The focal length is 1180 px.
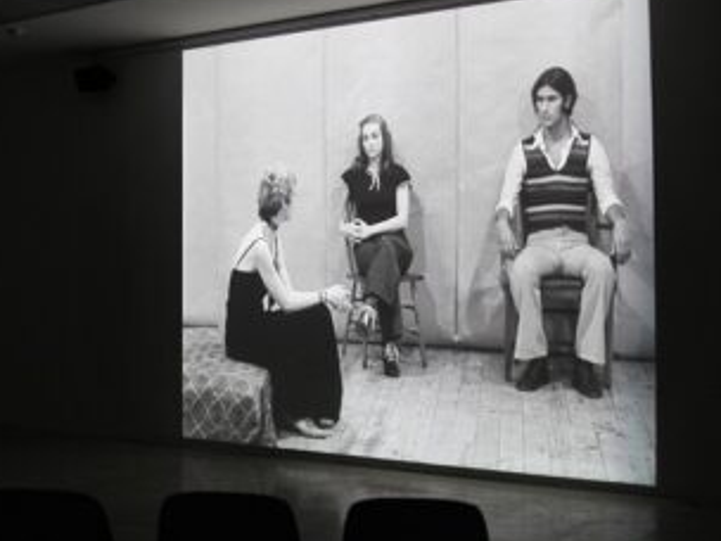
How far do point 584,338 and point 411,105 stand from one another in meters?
1.98

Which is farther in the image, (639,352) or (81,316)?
(81,316)

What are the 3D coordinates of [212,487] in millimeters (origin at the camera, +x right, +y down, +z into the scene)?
(-913, 1336, 7202)

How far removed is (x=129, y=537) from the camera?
578 cm

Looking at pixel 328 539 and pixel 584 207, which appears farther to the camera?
pixel 584 207

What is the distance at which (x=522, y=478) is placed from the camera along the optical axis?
7.69m

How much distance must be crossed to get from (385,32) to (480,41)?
29.2 inches

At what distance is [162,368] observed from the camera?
9.42 meters

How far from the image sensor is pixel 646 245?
7372 mm

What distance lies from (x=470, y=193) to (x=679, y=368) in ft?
5.65

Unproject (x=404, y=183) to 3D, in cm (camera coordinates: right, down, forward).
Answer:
(29, -59, 816)

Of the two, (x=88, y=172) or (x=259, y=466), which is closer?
(x=259, y=466)

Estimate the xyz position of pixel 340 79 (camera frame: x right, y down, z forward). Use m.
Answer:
(-0.15, -1.37, 8.46)

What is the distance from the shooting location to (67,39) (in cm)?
919

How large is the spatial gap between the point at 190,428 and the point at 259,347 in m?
0.94

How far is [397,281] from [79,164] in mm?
3299

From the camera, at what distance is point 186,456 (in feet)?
28.5

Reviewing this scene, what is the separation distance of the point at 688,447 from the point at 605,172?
1.73m

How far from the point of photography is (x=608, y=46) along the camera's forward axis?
24.6 feet

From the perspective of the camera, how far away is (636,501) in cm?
713

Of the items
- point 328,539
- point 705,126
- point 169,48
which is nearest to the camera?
point 328,539

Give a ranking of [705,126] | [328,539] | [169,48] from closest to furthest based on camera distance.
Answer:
[328,539]
[705,126]
[169,48]

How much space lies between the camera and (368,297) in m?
8.29
